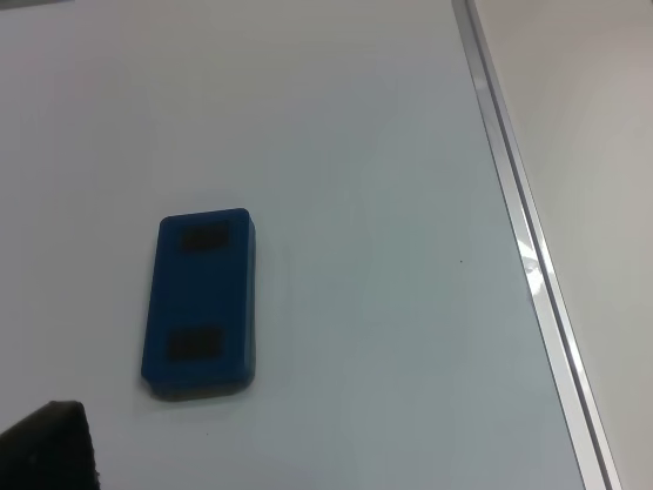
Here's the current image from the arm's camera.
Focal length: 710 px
The estimated width of the eraser is 5.7 centimeters.
